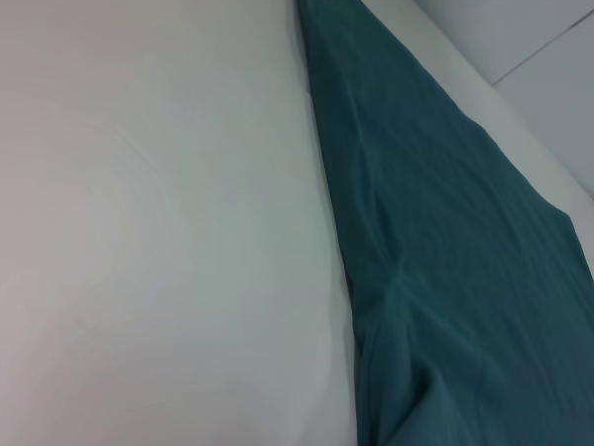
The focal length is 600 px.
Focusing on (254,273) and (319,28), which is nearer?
(254,273)

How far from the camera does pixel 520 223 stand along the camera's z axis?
0.65 m

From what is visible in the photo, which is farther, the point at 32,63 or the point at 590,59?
the point at 590,59

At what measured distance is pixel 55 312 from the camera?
0.577 ft

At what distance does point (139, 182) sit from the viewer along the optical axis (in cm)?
23.4

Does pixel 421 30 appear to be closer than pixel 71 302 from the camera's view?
No

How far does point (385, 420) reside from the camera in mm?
263

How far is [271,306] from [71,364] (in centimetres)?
9.7

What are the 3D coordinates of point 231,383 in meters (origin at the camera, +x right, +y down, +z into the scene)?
(-0.023, 0.056, 0.212)

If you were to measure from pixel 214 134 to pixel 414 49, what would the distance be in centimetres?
52.3

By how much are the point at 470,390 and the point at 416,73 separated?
0.42 metres

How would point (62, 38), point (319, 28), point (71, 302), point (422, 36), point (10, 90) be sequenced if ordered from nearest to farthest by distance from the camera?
point (71, 302)
point (10, 90)
point (62, 38)
point (319, 28)
point (422, 36)

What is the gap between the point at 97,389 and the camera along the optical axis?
0.567 ft

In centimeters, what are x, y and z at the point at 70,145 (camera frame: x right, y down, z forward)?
(-8.1, -2.8, 21.8)

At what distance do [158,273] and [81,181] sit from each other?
41 mm

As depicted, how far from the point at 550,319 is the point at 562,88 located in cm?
63.9

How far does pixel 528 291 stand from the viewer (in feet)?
1.76

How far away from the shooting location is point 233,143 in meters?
0.30

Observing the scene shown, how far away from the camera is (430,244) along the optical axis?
42.2 centimetres

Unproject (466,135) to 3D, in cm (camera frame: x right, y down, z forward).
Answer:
(19.3, -10.0, 69.5)

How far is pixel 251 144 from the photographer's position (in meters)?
0.32

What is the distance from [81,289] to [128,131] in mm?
83

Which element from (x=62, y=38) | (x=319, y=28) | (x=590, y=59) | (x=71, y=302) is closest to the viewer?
(x=71, y=302)
